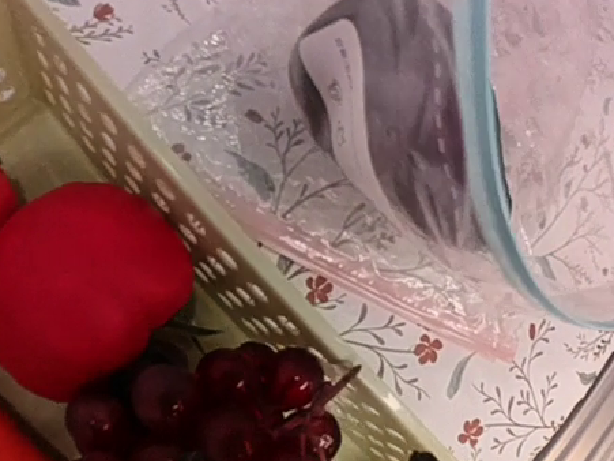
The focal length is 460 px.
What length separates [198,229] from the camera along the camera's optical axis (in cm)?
14.7

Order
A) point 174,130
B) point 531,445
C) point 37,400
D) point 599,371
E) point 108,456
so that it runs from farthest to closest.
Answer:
point 599,371 → point 531,445 → point 174,130 → point 37,400 → point 108,456

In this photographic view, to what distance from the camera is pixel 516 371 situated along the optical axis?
26.8 centimetres

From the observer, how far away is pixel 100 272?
127mm

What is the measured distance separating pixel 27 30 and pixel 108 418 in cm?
13.4

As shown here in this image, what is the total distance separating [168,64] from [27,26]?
9.4cm

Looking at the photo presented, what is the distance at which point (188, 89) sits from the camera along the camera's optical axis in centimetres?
22.4

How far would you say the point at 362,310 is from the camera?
0.237 meters

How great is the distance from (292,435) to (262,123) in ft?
0.523

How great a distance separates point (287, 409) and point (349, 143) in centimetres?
8.8

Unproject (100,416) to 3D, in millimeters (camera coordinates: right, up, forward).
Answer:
(-61, -55, 121)

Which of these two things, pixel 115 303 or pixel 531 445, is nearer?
pixel 115 303

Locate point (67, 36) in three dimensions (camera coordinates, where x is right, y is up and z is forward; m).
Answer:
(-0.076, 0.062, 0.126)

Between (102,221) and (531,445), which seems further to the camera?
(531,445)

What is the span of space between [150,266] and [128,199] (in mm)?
26

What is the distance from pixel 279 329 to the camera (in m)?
0.160

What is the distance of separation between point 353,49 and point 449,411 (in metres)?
0.209

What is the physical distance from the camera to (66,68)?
13.6cm

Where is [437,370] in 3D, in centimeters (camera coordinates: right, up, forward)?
(7.4, -7.9, 24.7)

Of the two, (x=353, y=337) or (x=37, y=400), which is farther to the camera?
(x=353, y=337)

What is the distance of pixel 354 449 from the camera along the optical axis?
0.718 feet

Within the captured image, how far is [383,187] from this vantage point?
5.30 inches

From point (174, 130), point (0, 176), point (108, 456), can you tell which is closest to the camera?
point (108, 456)
